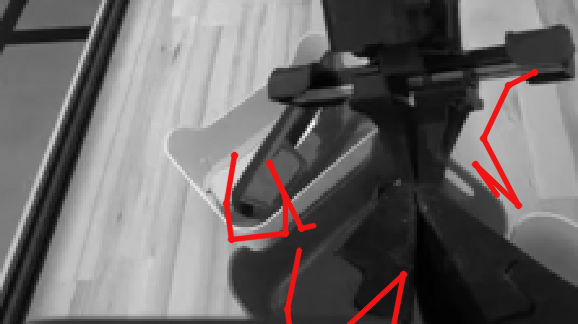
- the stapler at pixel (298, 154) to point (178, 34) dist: 305 mm.
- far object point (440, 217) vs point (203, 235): Point (203, 235).
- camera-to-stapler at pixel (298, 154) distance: 490 mm.
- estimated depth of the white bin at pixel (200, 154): 546 mm.
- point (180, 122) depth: 635 mm.
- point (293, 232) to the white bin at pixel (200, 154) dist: 128 mm.
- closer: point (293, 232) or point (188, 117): Point (293, 232).
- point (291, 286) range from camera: 502 mm.
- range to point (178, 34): 708 mm.
